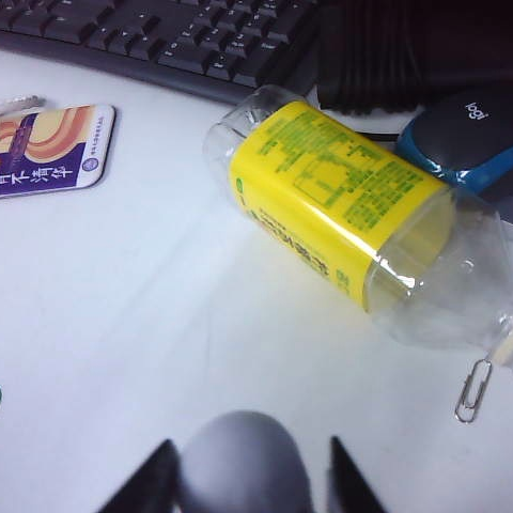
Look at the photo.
* **the mouse left-right relation to gripper:** right
* **the mouse forward separation from fingertips along the tool axis (cm):** 14.6
* **the black keyboard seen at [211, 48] offset left or right of the gripper (cm; use signs: + is left):** +5.2
* **EE vertical move in image to aim at the black keyboard:** up
